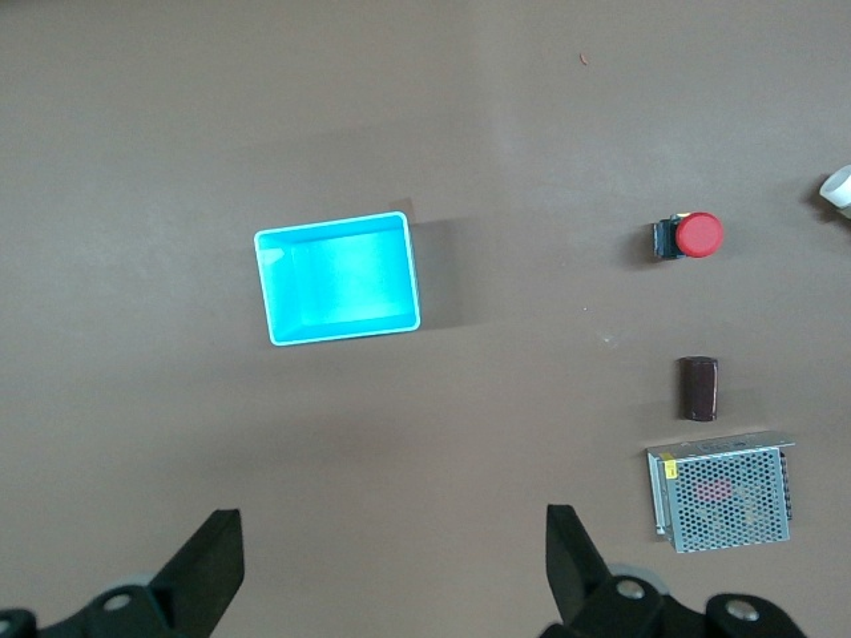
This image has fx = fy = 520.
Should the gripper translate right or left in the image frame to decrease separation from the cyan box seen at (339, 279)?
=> left
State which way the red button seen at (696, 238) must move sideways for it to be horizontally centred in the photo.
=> left
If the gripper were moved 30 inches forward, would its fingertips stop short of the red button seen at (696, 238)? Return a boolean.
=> false
